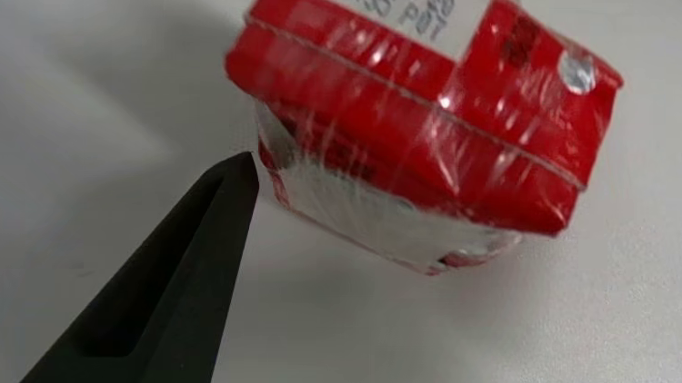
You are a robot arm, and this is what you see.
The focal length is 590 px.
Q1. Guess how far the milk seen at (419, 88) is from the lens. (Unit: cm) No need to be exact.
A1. About 7 cm

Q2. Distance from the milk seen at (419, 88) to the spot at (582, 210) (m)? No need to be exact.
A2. About 0.10 m

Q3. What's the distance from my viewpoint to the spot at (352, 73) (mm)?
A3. About 71 mm

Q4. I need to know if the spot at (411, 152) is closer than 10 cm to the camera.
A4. Yes

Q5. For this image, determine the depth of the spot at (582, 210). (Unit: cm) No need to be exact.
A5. About 15 cm

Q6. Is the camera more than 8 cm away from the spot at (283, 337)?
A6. Yes

